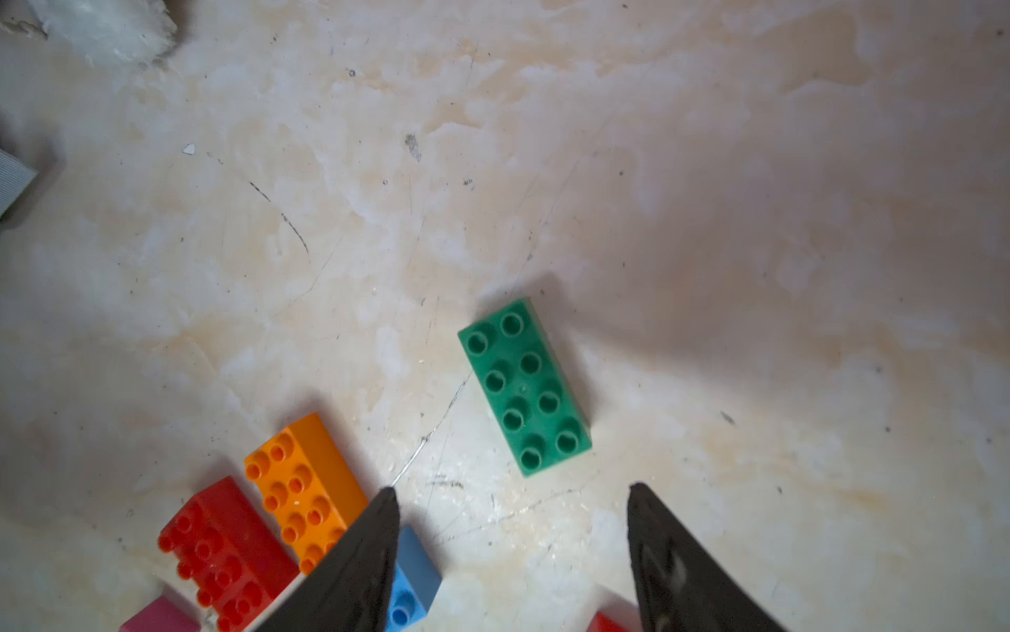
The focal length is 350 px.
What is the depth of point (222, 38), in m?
0.187
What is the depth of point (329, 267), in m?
0.182
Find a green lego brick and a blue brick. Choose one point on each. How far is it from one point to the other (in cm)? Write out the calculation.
Green lego brick: at (506, 347), depth: about 15.1 cm
Blue brick: at (418, 580), depth: about 16.7 cm
Difference in the image plane: about 11.2 cm
Depth difference = 16.7 - 15.1 = 1.6 cm
Straight-line distance = sqrt(difference in the image plane^2 + depth difference^2) = sqrt(11.2^2 + 1.6^2) = 11.3 cm
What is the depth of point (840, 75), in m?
0.143
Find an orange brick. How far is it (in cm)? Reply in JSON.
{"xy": [300, 472], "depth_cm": 16.6}
